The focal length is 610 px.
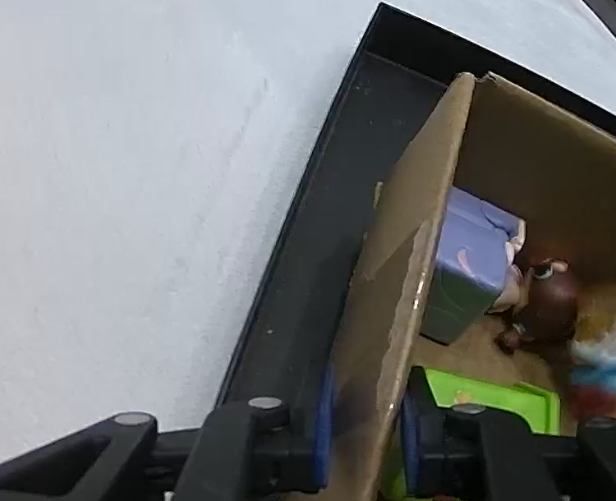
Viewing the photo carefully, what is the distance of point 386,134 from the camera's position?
29.2 cm

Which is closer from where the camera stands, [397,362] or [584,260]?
[397,362]

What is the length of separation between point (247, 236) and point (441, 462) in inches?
6.18

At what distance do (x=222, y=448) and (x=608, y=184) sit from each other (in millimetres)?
173

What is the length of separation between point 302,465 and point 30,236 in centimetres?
15.8

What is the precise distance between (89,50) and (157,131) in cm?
6.1

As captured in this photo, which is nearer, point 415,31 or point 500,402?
point 500,402

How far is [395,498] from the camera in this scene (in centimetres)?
18.1

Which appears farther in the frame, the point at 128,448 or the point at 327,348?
the point at 327,348

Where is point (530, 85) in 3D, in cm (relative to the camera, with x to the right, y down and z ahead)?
(12.0, -9.0, 30.8)

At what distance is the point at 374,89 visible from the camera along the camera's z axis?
307 millimetres

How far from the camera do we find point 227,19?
306mm

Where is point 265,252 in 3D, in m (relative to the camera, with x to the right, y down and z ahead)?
(-0.016, 0.001, 0.237)

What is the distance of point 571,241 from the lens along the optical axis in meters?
0.23

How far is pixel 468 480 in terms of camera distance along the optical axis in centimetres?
9.4

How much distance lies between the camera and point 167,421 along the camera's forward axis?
7.55 inches

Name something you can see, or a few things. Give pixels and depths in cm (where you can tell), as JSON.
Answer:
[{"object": "green toy", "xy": [498, 402]}, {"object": "brown-headed doll", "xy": [548, 299], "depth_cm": 22.1}]

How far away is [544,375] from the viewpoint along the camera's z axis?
23.4 centimetres
